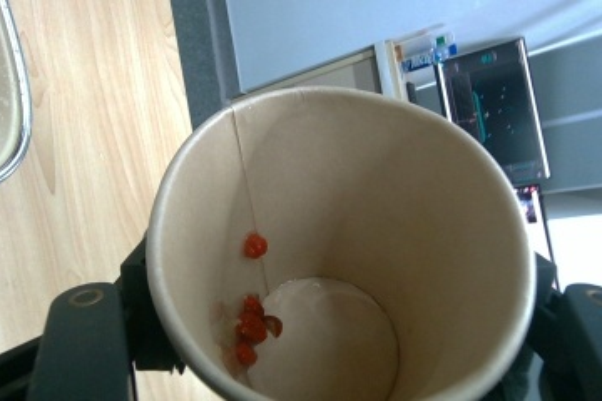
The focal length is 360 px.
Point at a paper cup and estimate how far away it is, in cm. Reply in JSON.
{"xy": [345, 243], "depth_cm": 13.3}
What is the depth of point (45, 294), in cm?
27.5
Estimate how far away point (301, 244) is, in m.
0.13
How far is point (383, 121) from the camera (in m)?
0.10
